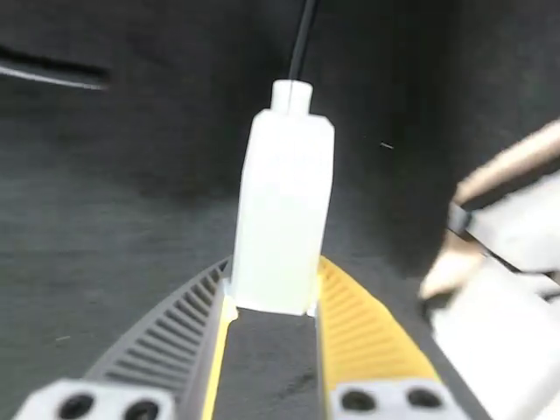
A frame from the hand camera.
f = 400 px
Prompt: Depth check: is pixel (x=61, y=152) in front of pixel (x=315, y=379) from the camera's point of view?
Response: Yes

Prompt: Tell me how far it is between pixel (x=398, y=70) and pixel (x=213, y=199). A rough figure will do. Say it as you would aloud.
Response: Eight centimetres

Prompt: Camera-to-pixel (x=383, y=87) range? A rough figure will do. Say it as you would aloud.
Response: Fourteen centimetres

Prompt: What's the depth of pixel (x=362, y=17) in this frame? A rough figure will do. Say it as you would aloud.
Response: Twelve centimetres

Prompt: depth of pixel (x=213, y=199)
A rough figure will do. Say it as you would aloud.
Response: Fourteen centimetres

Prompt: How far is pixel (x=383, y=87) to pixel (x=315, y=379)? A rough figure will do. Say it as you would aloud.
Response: Fifteen centimetres

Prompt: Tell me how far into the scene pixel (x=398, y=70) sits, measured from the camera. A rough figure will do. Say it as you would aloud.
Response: Thirteen centimetres

